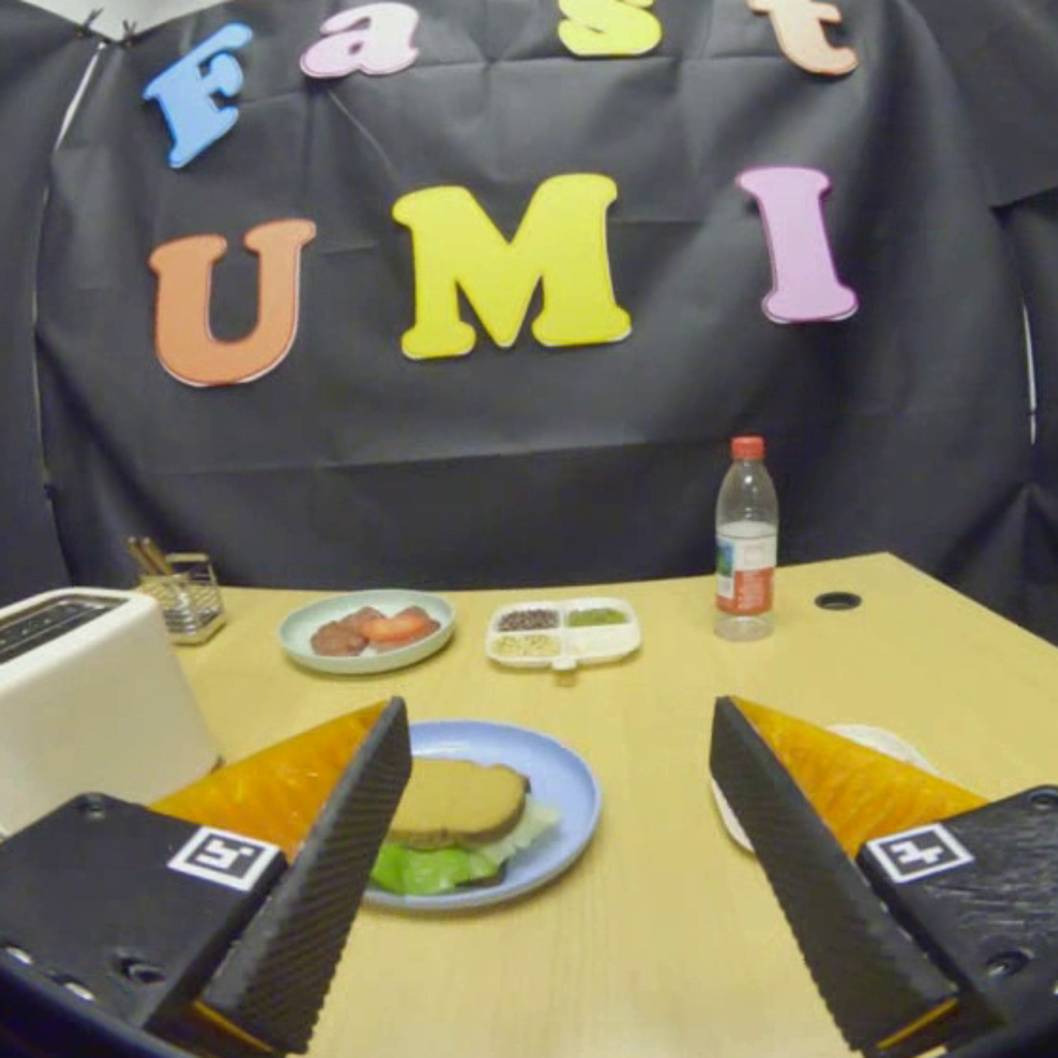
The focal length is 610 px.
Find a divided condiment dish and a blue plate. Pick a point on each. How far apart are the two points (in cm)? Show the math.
Divided condiment dish: at (566, 630), depth ≈ 61.8 cm
Blue plate: at (573, 803), depth ≈ 30.9 cm
Difference across the image ≈ 2.6 cm
Depth difference = 61.8 − 30.9 = 30.9 cm
Total distance = √(difference across the image² + depth difference²) = √(2.6² + 30.9²) = 31.0 cm
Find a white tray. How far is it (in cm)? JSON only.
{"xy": [889, 737], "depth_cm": 34.3}
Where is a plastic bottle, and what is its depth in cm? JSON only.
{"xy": [746, 543], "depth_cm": 56.2}
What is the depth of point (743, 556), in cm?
56.4
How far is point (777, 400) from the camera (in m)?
0.92
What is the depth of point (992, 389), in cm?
84.4
